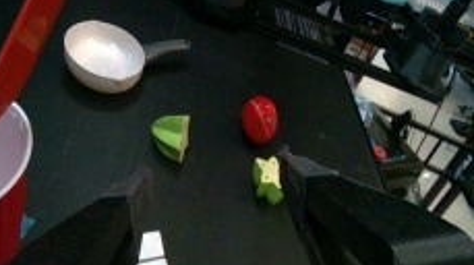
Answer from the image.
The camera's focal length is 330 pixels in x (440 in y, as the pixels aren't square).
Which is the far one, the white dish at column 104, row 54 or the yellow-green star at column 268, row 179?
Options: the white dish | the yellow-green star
the white dish
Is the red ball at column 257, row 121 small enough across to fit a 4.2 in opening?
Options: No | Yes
Yes
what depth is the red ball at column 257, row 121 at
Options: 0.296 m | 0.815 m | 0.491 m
0.491 m
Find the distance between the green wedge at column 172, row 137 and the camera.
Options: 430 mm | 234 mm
430 mm
